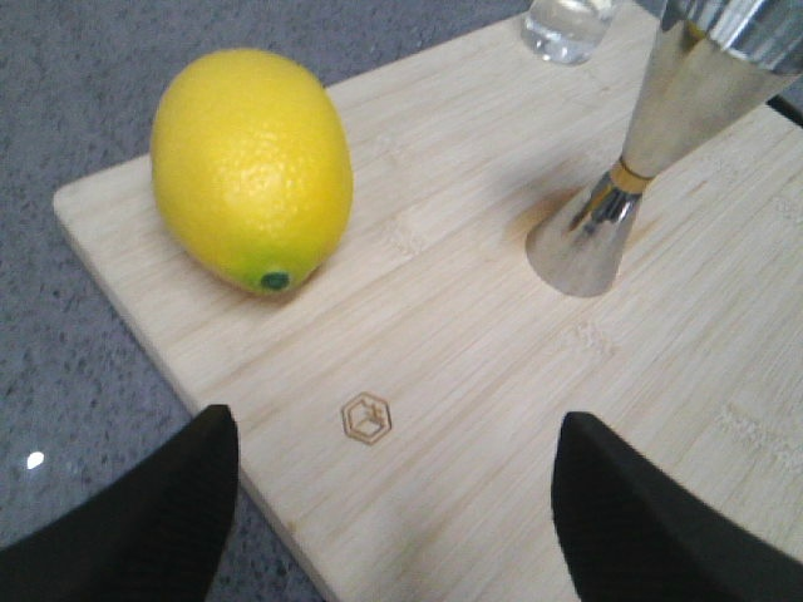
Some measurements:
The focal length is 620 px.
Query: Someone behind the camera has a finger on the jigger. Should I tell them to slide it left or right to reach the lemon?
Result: left
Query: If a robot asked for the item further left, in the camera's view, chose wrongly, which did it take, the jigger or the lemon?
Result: the jigger
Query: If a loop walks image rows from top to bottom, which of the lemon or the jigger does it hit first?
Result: the jigger
